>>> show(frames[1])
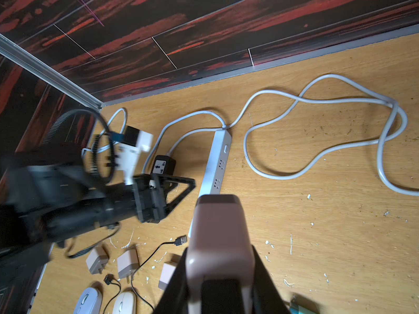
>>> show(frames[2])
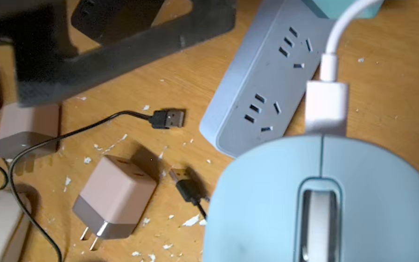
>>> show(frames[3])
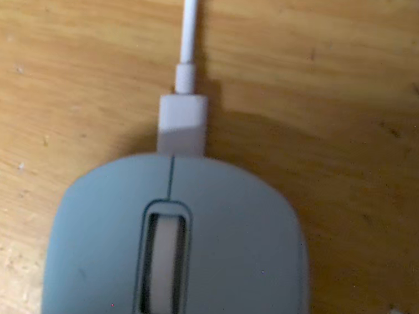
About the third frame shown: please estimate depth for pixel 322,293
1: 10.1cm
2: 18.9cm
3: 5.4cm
1: 10.1cm
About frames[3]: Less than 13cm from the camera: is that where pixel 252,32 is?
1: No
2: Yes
2: Yes
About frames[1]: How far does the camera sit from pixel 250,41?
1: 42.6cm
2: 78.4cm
1: 42.6cm
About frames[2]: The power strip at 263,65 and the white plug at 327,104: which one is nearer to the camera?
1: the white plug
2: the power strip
1: the white plug
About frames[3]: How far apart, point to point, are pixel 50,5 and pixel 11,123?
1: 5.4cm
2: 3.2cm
2: 3.2cm
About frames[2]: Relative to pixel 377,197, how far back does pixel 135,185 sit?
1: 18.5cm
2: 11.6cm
1: 18.5cm
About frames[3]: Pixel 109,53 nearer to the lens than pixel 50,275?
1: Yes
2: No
2: No
